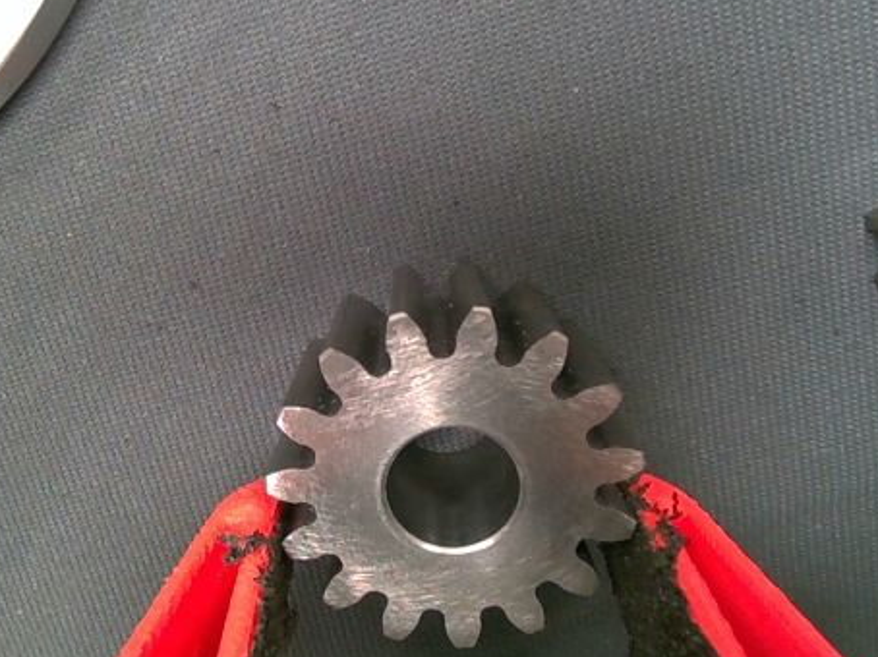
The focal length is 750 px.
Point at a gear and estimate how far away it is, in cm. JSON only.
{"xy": [447, 530], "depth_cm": 8.4}
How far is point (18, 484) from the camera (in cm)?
11.2
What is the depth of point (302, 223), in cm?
10.0
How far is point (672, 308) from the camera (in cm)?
10.0
